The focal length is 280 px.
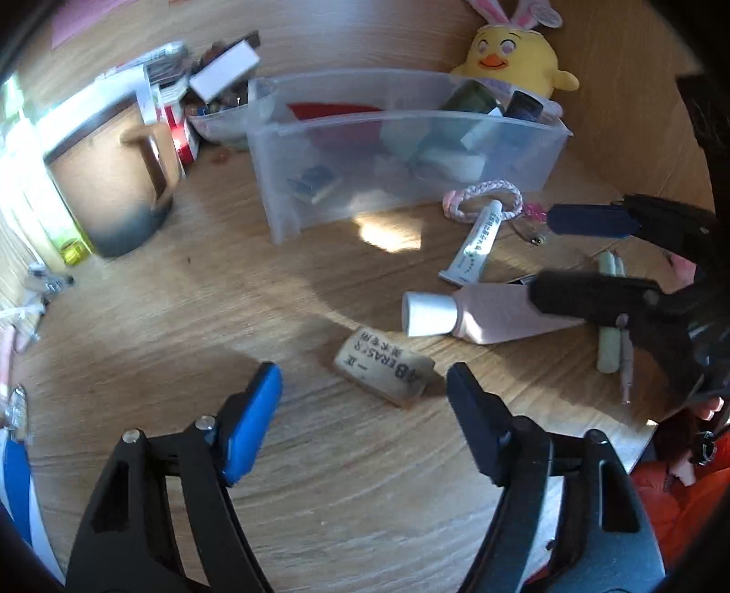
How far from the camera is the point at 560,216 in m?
0.13

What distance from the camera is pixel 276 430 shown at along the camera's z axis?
108mm

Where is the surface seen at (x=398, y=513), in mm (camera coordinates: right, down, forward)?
(14, 89, 88)

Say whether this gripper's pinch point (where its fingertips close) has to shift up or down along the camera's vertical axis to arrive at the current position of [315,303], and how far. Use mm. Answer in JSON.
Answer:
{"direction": "up", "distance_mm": 30}

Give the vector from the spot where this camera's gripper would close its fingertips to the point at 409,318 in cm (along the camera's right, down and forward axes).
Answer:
(2.0, -2.5, -1.0)

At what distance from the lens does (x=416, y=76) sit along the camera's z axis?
9.19 inches

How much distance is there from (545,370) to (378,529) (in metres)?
0.11

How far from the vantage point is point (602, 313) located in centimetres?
7.0

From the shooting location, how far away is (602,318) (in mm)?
70

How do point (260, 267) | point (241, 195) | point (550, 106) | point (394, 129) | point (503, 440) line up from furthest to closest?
1. point (550, 106)
2. point (241, 195)
3. point (260, 267)
4. point (394, 129)
5. point (503, 440)

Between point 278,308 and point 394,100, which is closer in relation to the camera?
point 278,308

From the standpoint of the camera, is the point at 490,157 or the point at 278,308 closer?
the point at 278,308

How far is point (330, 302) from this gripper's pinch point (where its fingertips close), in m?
0.04

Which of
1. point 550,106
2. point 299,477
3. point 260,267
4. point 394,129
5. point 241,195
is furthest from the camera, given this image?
point 550,106

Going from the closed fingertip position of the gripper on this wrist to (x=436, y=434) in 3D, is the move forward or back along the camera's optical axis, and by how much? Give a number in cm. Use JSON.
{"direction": "back", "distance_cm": 2.2}

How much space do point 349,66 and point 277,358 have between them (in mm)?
387

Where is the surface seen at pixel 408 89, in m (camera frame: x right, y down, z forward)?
(0.048, -0.227, 0.246)

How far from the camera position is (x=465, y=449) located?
10.4 centimetres

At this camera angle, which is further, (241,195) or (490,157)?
(241,195)

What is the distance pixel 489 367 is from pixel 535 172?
0.19 metres

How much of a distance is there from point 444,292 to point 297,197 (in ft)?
0.33

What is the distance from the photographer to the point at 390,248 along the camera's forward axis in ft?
0.56

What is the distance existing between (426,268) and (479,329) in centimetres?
5.4

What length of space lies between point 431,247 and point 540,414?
118 mm

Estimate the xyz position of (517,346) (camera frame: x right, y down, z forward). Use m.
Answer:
(0.082, 0.027, 0.133)

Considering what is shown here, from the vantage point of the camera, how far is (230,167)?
0.23 meters

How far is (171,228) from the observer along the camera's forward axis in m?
0.18
